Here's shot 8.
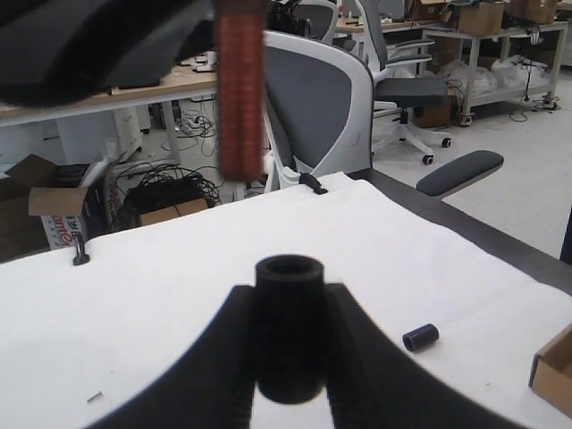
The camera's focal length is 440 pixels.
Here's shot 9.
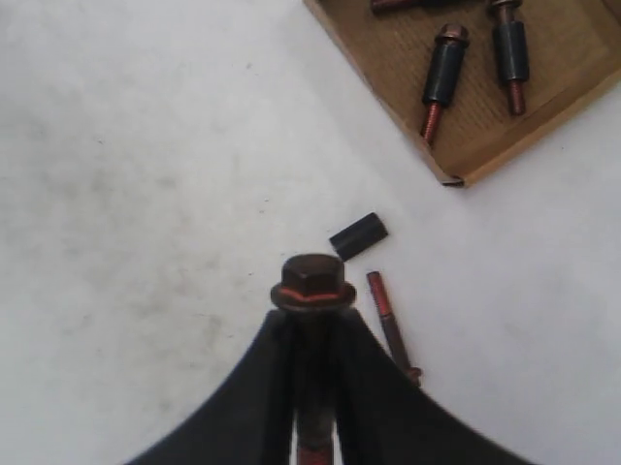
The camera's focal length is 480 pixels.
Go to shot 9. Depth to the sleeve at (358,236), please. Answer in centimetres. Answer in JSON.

{"result_cm": 29.0}

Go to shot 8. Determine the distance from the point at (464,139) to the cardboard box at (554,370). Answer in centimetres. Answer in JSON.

{"result_cm": 304.9}

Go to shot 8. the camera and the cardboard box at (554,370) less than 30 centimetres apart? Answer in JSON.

{"result": false}

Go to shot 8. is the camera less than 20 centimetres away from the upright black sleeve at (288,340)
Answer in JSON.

{"result": true}

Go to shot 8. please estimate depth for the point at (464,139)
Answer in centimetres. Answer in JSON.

{"result_cm": 318.4}

